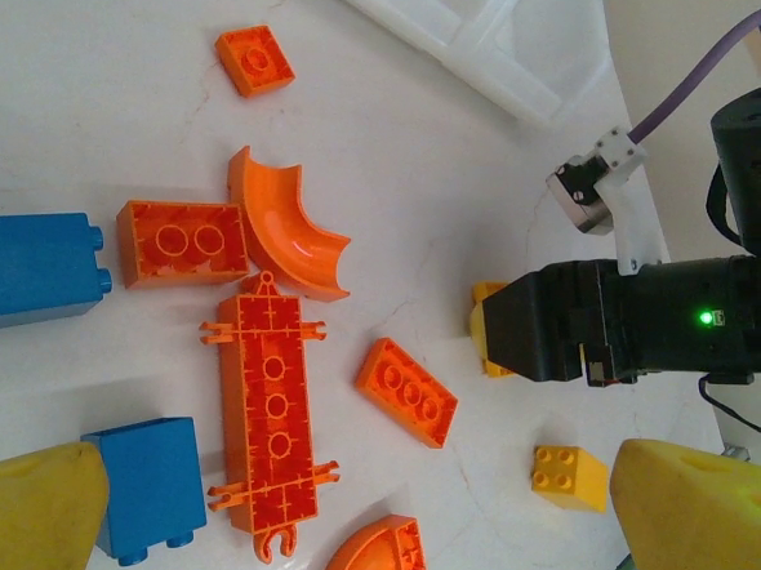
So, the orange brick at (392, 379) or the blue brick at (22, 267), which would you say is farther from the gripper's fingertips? The orange brick
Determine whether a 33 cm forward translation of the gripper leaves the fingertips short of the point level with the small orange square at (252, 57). No
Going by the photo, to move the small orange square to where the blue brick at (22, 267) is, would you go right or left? Left
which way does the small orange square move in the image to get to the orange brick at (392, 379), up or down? Down
